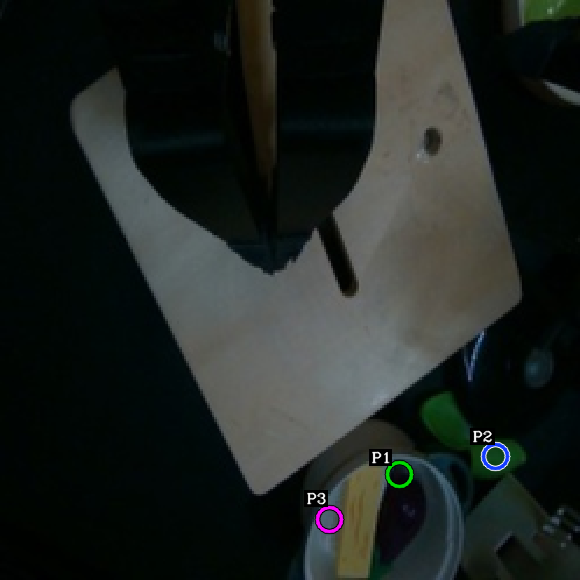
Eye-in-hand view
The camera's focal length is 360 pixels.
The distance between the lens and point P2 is 295 millimeters.
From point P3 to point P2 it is 145 millimeters.
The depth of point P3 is 276 millimeters.
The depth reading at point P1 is 281 millimeters.
